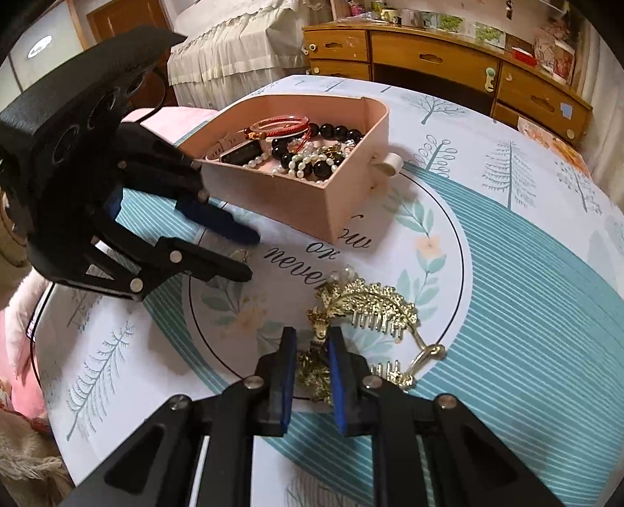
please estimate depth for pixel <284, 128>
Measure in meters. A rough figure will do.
Roughly 0.20 m.
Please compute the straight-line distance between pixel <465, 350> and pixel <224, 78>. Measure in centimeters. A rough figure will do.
Close to 169 cm.
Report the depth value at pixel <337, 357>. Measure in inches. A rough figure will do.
Estimated at 4 in.
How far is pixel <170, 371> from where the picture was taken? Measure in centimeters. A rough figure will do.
Approximately 13 cm.
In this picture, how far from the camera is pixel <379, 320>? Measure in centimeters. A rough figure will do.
That's 13 cm.
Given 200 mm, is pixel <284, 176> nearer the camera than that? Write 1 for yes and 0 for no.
1
